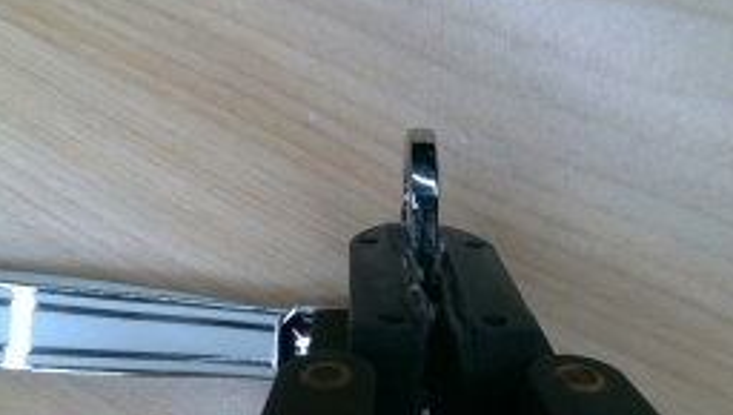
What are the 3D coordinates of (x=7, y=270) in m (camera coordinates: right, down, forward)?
(-0.078, 0.014, 0.134)

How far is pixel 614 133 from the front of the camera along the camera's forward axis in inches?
5.22

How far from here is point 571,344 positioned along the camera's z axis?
0.131 metres

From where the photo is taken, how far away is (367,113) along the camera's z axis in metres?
0.134

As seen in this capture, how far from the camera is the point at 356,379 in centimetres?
7.2

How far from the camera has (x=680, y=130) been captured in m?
0.133

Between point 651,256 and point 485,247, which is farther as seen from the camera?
point 651,256

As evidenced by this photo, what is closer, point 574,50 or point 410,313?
point 410,313

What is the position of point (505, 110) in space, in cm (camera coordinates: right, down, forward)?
(2.9, -2.0, 13.3)

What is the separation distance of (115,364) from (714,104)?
138 mm

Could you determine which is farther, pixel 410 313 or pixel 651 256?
pixel 651 256

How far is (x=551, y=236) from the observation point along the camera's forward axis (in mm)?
132

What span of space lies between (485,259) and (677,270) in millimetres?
61

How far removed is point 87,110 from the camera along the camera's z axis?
0.135 metres

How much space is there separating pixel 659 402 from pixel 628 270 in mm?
29

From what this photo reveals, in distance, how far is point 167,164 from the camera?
135 millimetres

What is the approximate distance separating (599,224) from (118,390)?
0.110 m

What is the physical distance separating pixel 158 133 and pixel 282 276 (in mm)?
40

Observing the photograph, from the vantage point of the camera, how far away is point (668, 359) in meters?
0.131

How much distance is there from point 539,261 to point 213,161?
73 millimetres

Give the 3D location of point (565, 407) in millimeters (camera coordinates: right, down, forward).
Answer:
(22, 22, 66)
